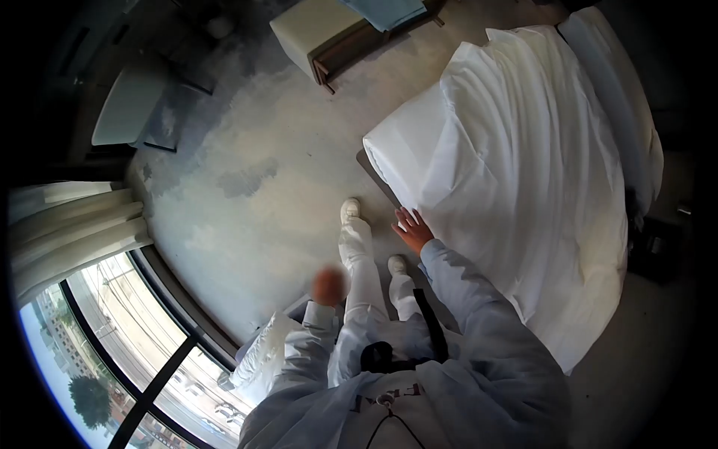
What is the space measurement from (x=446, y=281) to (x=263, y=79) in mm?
1377

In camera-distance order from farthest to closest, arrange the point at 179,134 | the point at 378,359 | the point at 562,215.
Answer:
the point at 179,134 → the point at 562,215 → the point at 378,359

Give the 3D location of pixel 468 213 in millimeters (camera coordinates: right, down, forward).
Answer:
(339, -22, 662)

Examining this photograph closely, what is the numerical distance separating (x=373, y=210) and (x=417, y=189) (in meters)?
0.62

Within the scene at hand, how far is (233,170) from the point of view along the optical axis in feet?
3.98

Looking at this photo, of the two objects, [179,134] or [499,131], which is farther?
[179,134]

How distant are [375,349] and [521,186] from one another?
67.7 centimetres

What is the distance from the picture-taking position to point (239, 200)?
4.097 feet

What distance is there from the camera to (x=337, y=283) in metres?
1.41

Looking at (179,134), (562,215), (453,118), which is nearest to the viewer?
(453,118)

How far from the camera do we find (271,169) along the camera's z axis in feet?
4.00

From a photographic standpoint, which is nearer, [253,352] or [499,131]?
[499,131]

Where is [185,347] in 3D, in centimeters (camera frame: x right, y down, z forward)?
(-128.9, 93.9, 112.2)

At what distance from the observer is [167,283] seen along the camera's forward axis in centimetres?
119.5

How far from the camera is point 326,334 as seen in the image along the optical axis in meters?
0.44

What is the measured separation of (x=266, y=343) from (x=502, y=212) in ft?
3.26

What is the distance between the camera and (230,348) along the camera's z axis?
4.218ft

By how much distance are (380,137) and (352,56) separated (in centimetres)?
69.6

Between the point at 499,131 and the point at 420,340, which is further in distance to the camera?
the point at 499,131

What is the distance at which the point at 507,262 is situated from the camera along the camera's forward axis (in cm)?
68.5

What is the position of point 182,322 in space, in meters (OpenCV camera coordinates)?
(-1.274, 0.732, 1.148)

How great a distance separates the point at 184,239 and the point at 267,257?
25.92 inches

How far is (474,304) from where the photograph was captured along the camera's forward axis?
330 mm
